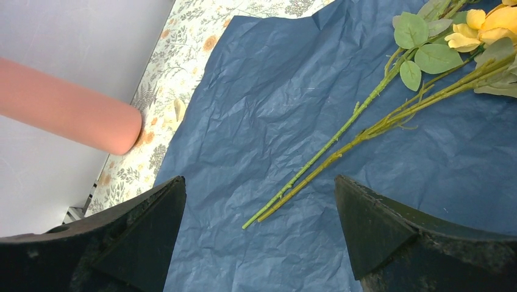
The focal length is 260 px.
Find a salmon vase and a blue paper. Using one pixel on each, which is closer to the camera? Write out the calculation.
Salmon vase: at (73, 109), depth ≈ 50.3 cm
Blue paper: at (244, 91), depth ≈ 43.2 cm
Compare the depths: 43.2 < 50.3
Closer: blue paper
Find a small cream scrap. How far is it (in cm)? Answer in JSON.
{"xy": [178, 109], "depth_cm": 53.6}
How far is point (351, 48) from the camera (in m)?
0.337
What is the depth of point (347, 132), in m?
0.304
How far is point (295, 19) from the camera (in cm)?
42.1
